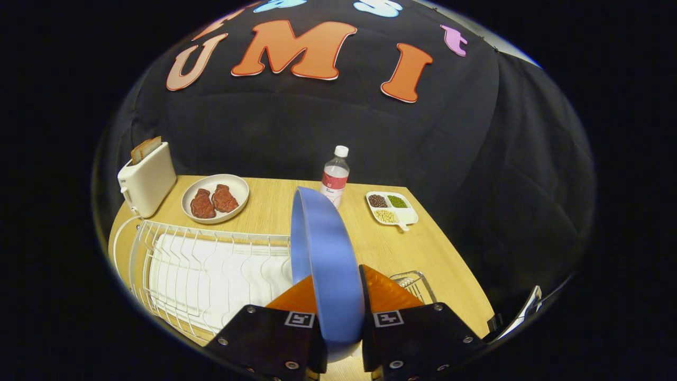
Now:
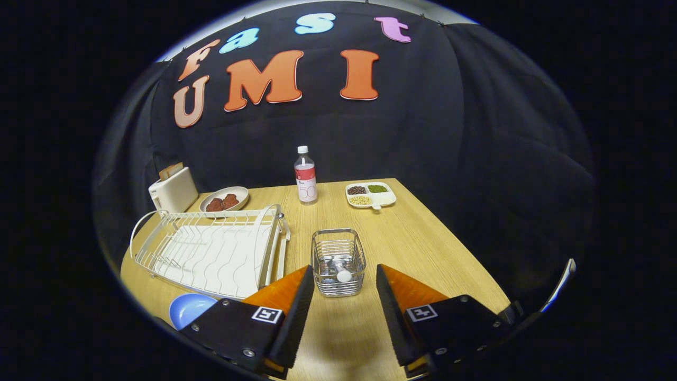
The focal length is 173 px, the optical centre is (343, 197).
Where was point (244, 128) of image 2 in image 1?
[250, 100]
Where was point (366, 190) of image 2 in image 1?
[387, 202]
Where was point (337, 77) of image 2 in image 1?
[383, 68]
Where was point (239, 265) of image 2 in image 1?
hidden
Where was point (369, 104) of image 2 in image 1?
[405, 106]
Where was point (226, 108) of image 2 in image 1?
[234, 71]
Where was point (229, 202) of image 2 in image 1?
[222, 199]
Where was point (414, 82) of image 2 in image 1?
[453, 96]
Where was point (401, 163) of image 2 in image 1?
[413, 172]
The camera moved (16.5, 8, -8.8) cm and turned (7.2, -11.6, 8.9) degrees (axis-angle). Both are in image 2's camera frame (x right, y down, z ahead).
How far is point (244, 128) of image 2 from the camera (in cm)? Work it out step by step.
Same point in image 1: (250, 100)
Lens distortion: too large to triangulate
Depth ≈ 57.2 cm
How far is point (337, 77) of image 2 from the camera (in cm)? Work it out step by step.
Same point in image 1: (383, 68)
Lens distortion: too large to triangulate
Depth ≈ 51.6 cm
